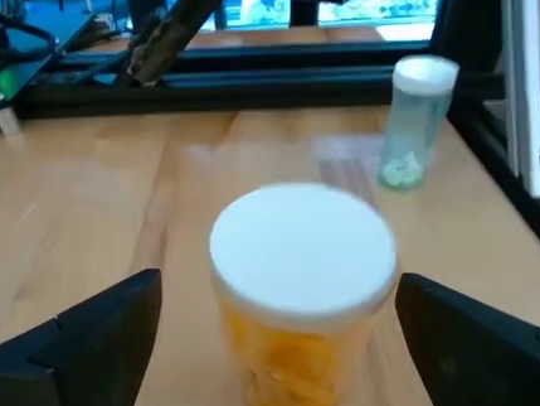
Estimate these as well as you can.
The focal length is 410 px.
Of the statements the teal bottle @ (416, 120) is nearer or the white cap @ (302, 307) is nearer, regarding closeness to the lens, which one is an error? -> the teal bottle is nearer
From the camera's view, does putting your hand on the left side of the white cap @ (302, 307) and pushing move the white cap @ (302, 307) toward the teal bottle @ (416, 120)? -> yes
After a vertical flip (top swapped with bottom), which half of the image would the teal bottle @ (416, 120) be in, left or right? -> right
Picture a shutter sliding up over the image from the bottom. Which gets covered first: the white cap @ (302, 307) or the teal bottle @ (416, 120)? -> the white cap
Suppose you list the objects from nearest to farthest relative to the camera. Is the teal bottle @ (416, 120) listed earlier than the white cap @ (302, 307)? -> no
